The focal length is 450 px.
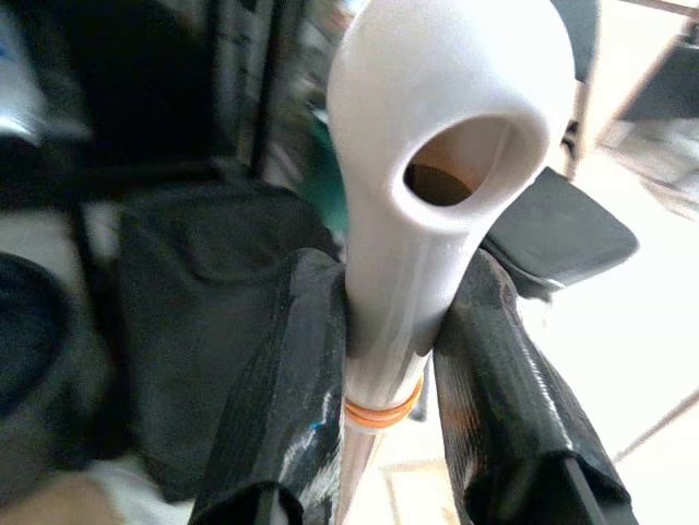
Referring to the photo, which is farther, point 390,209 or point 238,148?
point 238,148

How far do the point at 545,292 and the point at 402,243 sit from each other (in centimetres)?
69.1

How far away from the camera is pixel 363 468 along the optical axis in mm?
131

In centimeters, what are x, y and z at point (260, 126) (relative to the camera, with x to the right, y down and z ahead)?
(-17.8, -25.7, 85.2)

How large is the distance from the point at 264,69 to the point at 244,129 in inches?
5.98

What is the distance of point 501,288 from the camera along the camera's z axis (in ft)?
0.266

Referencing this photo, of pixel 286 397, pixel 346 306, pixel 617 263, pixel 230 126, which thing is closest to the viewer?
pixel 286 397

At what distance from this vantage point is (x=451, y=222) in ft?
0.212

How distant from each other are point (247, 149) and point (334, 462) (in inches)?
35.70

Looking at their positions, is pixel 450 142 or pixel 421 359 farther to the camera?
pixel 421 359

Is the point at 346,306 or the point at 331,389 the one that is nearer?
the point at 331,389

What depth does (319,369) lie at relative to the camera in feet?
0.206

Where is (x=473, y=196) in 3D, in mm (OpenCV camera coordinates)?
(17, -9, 64)

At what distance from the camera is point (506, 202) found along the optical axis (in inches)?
2.54

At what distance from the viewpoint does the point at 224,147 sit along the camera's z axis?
0.979 meters

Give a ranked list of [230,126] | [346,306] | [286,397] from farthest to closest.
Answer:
1. [230,126]
2. [346,306]
3. [286,397]

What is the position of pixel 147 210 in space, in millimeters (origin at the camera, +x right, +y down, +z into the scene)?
(-357, -86, 770)

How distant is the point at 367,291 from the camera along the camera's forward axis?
7.8 centimetres

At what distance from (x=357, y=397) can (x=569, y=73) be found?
0.265 feet

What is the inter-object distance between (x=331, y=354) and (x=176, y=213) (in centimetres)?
78.9

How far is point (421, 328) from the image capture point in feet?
0.274

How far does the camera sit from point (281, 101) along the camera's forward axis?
0.823m
